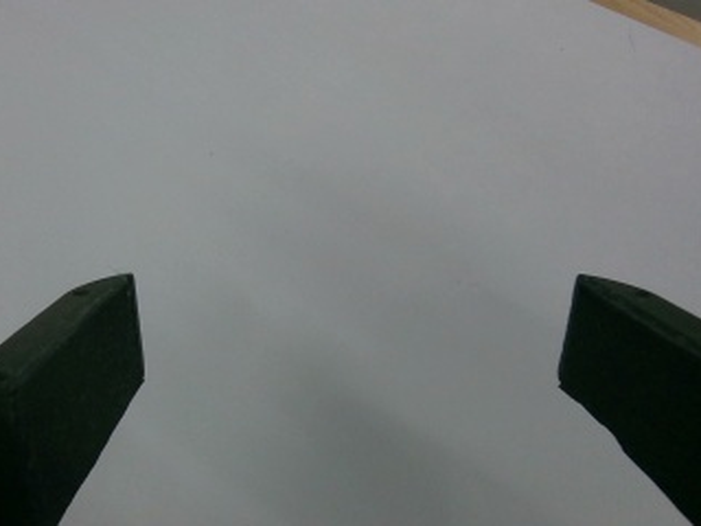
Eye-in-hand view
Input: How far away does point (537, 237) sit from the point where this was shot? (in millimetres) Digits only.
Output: 197
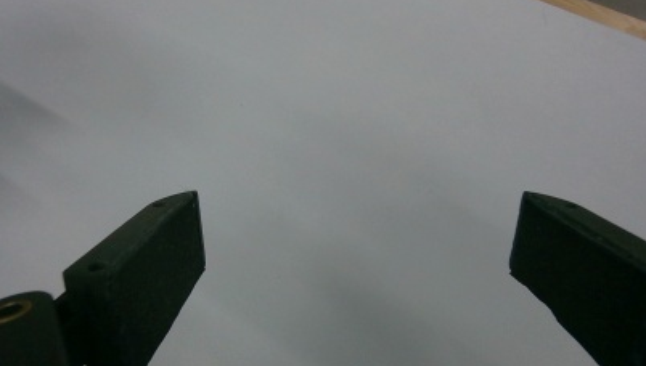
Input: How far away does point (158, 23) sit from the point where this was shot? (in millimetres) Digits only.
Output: 231
